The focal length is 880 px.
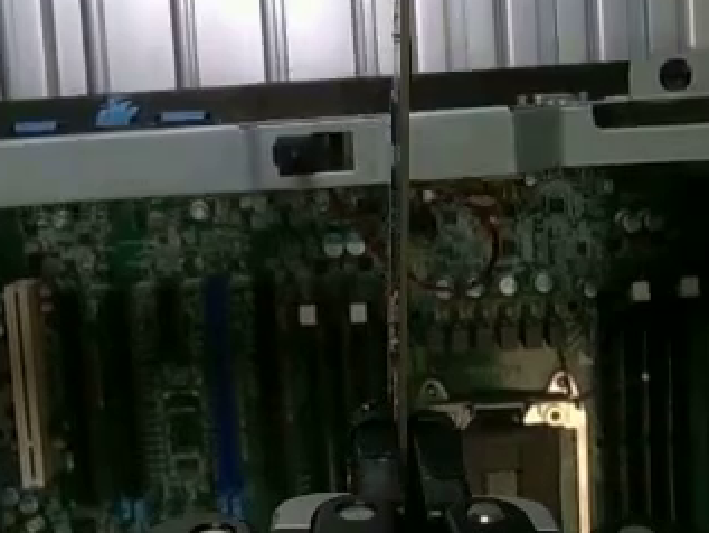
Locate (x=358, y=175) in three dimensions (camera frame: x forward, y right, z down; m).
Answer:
(0.219, 0.001, -0.023)

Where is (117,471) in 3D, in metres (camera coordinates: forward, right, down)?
(0.388, -0.103, 0.088)

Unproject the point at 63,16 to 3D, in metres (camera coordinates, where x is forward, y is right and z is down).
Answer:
(0.371, -0.126, -0.108)

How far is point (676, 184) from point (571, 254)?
2.09 inches

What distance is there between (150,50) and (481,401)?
0.208 m

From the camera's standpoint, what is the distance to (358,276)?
0.375 m

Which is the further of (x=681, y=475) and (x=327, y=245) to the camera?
(x=681, y=475)

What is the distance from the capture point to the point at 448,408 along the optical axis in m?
0.382

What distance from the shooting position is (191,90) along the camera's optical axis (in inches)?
14.47

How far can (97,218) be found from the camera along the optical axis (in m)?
0.370

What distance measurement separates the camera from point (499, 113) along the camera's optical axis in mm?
218

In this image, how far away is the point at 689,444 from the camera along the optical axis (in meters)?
0.391

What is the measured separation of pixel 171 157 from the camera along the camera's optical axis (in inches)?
8.47

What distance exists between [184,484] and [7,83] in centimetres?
19.1

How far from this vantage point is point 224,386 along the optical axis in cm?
38.2

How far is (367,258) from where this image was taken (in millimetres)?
374

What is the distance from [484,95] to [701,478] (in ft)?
0.626

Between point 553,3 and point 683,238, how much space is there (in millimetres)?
115

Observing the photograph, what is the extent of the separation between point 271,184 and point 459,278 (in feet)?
0.569

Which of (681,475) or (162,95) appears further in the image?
(681,475)
